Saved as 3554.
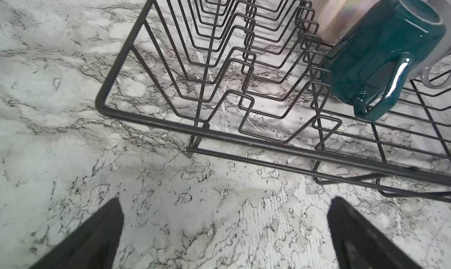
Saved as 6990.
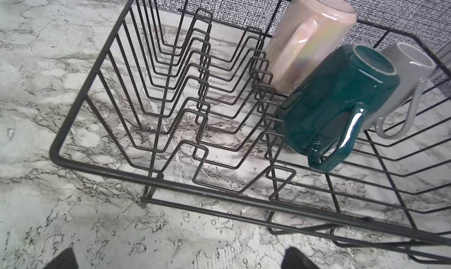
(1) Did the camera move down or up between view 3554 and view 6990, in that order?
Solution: up
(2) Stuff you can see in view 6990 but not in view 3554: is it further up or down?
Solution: up
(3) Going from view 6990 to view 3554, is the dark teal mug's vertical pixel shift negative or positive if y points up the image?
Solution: positive
